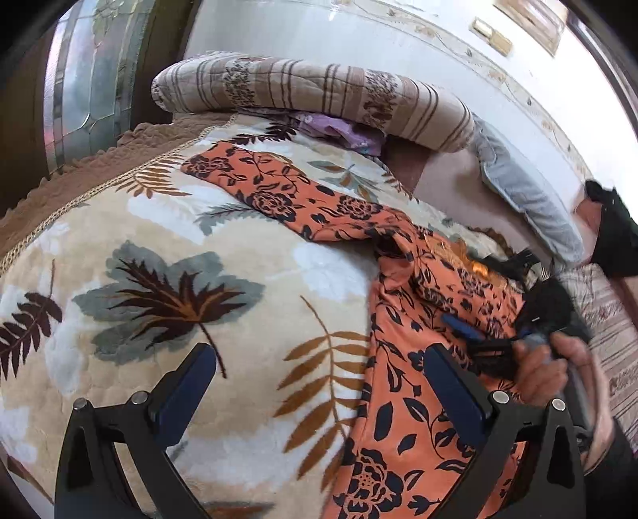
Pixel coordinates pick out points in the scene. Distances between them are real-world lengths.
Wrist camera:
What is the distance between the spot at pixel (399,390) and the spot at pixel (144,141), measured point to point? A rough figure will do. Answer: 52cm
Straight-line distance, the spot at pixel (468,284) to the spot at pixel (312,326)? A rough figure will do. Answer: 28cm
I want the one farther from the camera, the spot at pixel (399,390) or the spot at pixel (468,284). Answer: The spot at pixel (468,284)
